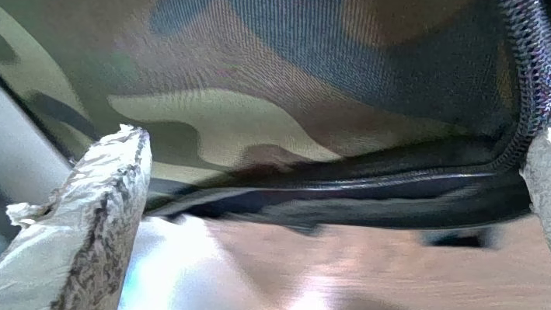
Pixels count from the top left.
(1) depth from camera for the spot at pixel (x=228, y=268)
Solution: 806 millimetres
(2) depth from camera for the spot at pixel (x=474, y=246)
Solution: 416 millimetres
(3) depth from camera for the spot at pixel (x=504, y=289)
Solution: 427 millimetres
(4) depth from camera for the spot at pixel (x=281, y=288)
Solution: 733 millimetres
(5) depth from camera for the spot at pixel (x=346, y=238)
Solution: 538 millimetres
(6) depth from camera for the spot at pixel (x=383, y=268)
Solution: 531 millimetres
